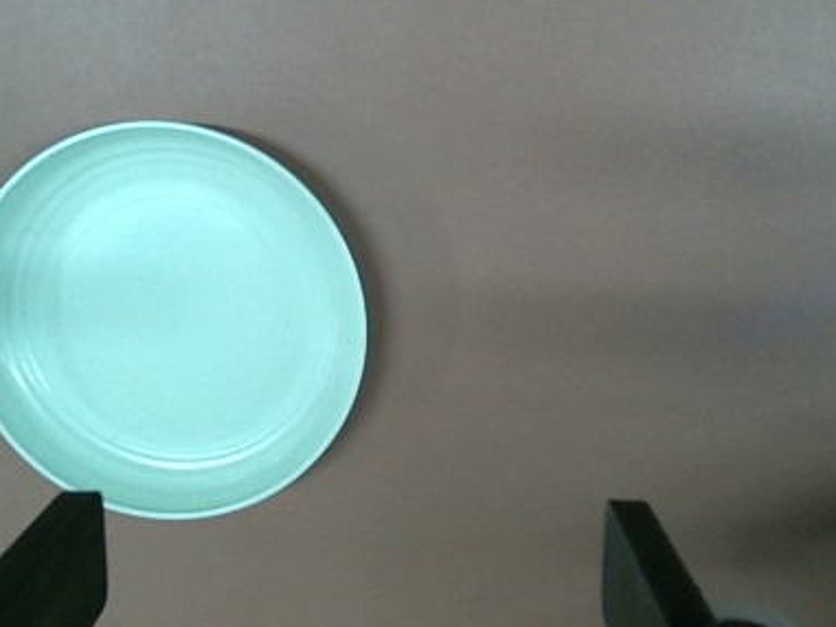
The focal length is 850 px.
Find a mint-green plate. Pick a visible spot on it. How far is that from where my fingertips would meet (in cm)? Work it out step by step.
Where the fingertips would meet: pixel (355, 545), depth ≈ 16.4 cm
Mint-green plate: pixel (161, 325), depth ≈ 43.0 cm
Forward = object depth - fingertip depth = 43.0 - 16.4 = 26.6 cm
Right of the fingertips ≈ -11.5 cm
Down from the fingertips ≈ -1.1 cm
Distance = √(forward² + right² + down²) = √(26.6² + (-11.5)² + (-1.1)²) = 29.0 cm
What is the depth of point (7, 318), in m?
0.42
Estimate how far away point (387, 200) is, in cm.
42.0
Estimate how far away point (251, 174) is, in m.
0.41
